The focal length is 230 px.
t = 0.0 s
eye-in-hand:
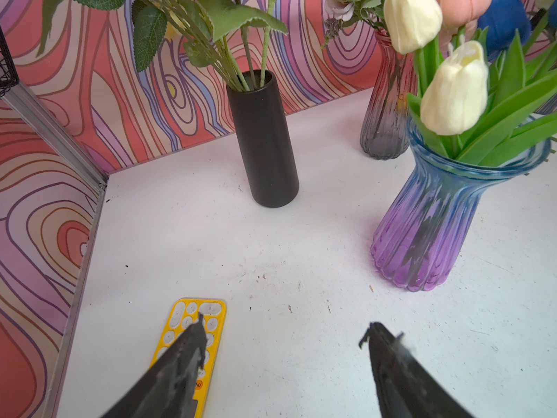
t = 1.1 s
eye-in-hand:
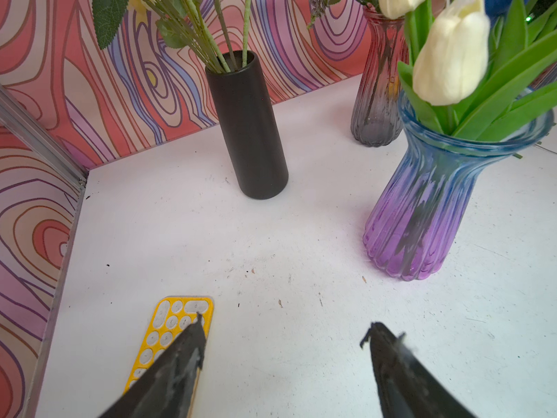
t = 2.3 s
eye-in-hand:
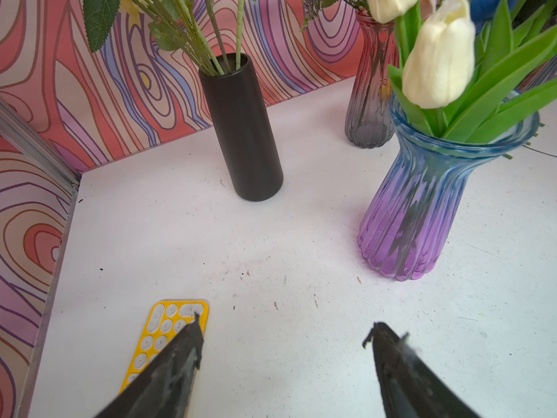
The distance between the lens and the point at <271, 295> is 33.4 centimetres.
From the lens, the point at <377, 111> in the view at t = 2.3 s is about 42.3 centimetres away.
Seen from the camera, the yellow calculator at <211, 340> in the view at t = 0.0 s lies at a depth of 32.6 centimetres.
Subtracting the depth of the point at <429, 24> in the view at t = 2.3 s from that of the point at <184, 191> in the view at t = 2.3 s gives 37.6 centimetres.
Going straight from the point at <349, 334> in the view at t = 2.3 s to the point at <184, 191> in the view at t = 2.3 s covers 38.7 centimetres.
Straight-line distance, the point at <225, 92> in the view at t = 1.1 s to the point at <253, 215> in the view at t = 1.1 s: 19.6 centimetres.
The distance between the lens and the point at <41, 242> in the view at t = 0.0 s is 43.2 centimetres.
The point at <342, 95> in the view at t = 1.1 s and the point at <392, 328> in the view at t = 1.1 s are 52.6 centimetres apart.
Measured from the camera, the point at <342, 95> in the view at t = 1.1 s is 60.5 centimetres away.
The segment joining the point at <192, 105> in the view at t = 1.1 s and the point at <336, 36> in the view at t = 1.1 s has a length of 41.1 centimetres.
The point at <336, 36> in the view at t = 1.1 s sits 60.3 centimetres from the camera.
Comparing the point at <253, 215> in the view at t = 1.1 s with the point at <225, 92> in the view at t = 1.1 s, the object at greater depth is the point at <253, 215> in the view at t = 1.1 s.
